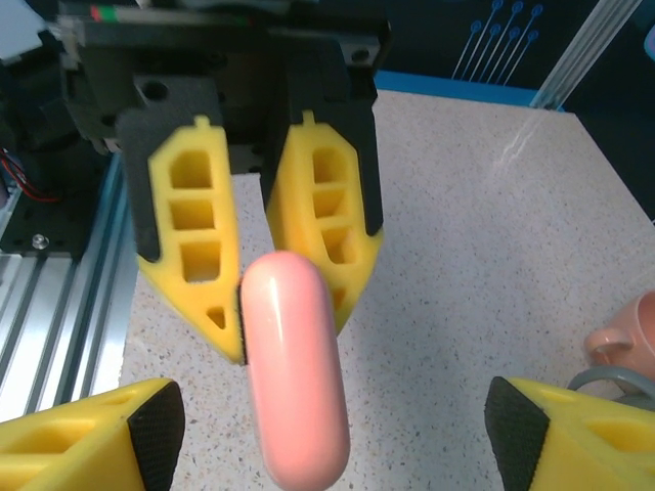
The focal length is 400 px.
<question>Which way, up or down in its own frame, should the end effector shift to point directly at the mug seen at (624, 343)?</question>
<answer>down</answer>
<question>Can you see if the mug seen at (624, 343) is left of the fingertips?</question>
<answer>No</answer>
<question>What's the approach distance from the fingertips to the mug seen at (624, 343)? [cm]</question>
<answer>23</answer>
